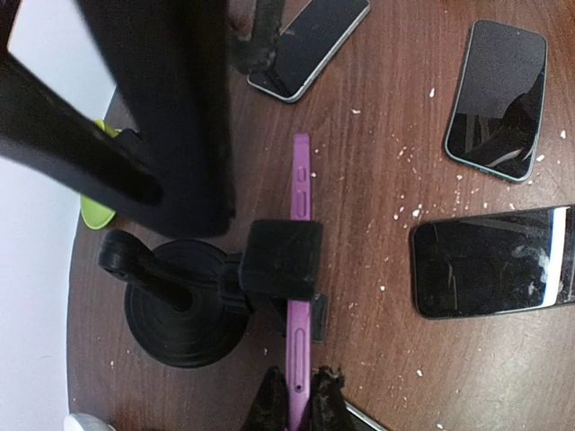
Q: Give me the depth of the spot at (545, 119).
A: 17.4 cm
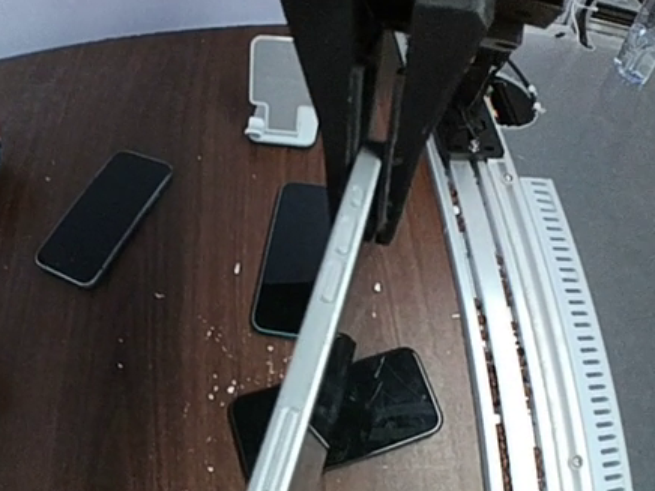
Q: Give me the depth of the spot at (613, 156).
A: 52.3 cm
